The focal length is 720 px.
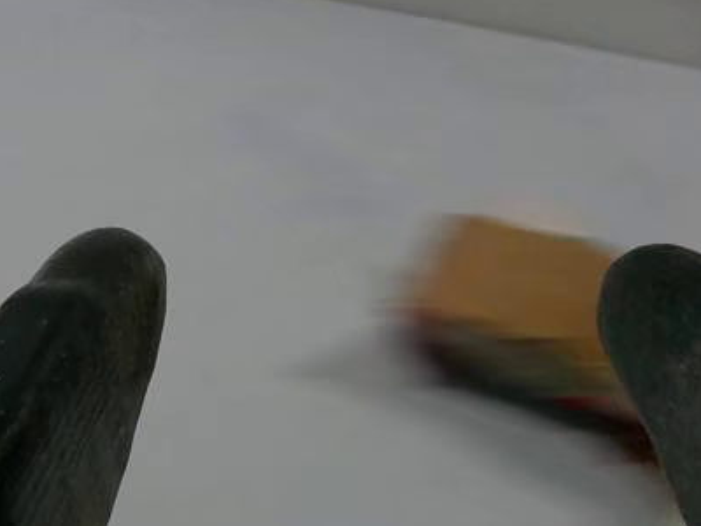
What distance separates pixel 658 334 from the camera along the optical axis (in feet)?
0.295

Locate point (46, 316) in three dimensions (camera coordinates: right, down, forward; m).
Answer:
(-0.031, 0.005, 0.071)

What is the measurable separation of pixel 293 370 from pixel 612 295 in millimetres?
150

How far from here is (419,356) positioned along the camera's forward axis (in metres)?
0.257

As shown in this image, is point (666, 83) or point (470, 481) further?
point (666, 83)

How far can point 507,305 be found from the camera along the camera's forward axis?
224 mm

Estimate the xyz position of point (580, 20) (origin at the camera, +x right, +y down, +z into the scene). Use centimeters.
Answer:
(29.0, -30.5, 88.0)

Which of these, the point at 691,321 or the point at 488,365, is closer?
the point at 691,321

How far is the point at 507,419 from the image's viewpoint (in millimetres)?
240

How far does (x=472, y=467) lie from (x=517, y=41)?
0.744 meters

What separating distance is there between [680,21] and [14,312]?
985mm

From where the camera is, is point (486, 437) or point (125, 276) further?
point (486, 437)

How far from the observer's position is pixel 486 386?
24.9 centimetres

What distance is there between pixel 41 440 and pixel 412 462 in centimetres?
16.8

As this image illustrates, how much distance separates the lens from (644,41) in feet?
2.944

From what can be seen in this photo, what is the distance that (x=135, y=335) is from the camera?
3.45 inches

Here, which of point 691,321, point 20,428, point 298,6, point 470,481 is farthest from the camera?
point 298,6

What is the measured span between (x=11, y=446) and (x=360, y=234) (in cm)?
26.2

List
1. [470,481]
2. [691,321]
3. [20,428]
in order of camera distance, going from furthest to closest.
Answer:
[470,481] → [691,321] → [20,428]

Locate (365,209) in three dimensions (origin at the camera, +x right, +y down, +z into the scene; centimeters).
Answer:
(0.7, -2.6, 33.8)

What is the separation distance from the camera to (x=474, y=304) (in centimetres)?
22.4

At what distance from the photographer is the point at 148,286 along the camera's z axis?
93mm

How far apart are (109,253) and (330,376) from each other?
6.18 inches
